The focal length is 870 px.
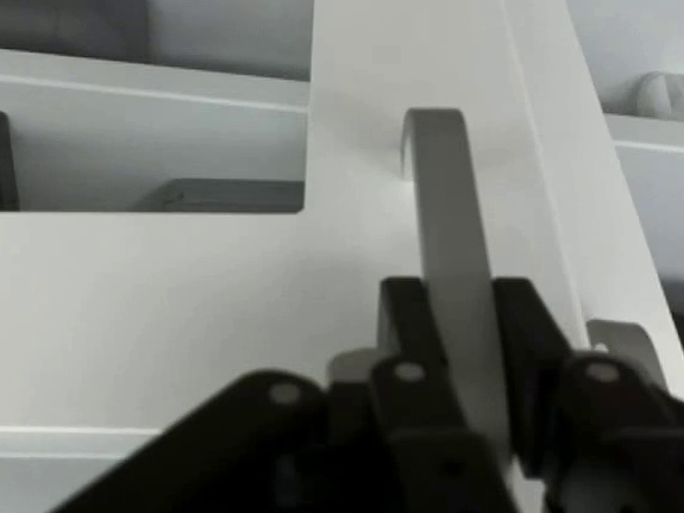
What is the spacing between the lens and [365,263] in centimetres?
20.8

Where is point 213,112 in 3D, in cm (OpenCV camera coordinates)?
(-6.7, -7.5, 45.0)

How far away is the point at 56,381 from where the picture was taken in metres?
0.180

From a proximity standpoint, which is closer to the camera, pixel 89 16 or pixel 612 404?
pixel 612 404

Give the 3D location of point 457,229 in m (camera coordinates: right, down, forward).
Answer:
(0.023, -0.006, 0.179)

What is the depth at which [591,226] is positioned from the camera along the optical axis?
330mm

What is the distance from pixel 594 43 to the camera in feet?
2.167

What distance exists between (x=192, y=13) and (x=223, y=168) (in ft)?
0.698

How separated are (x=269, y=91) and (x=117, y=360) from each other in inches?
11.53

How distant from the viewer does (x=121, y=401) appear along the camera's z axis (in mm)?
178

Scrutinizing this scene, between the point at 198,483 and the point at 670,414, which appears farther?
the point at 670,414

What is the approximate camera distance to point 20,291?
0.195 metres

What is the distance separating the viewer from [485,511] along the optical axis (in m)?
0.092

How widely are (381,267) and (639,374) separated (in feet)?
0.278

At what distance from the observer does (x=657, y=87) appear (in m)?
0.674

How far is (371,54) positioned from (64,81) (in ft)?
0.742

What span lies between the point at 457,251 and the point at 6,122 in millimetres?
347

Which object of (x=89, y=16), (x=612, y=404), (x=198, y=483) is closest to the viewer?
(x=198, y=483)

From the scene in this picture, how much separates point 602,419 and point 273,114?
1.160 feet

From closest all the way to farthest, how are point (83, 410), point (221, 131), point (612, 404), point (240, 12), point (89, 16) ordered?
point (612, 404), point (83, 410), point (221, 131), point (89, 16), point (240, 12)

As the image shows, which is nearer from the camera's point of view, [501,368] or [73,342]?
[501,368]

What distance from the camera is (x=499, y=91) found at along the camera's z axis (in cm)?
26.4

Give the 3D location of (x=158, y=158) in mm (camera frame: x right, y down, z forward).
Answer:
(-100, -53, 470)
